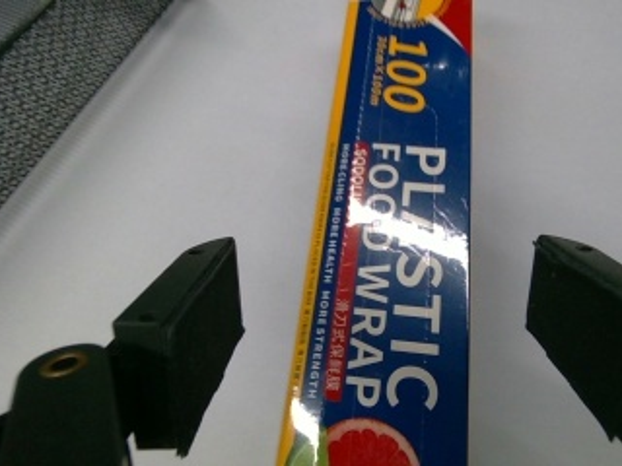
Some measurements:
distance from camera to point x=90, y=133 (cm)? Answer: roughly 25 cm
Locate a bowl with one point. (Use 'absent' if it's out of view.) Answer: absent
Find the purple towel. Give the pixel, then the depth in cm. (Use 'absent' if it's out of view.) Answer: absent
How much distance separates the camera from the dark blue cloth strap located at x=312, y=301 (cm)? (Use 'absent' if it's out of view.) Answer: absent
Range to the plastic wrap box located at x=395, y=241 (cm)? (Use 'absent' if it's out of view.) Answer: roughly 13 cm
